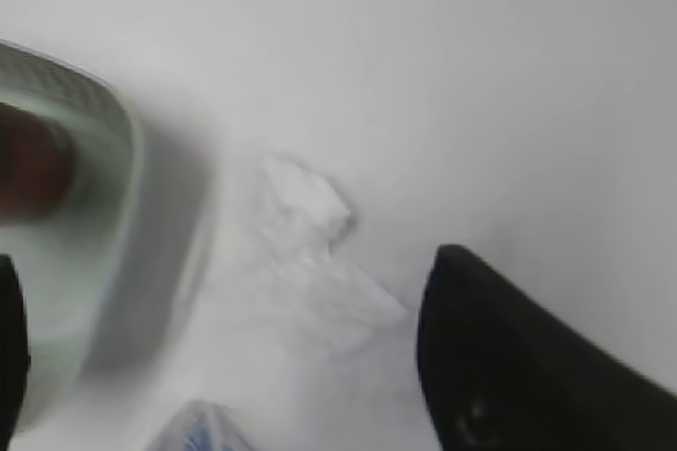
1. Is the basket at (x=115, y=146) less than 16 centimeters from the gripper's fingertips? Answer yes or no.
no
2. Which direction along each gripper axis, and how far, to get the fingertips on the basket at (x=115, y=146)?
left 4.9 centimeters, down 7.5 centimeters and forward 23.9 centimeters
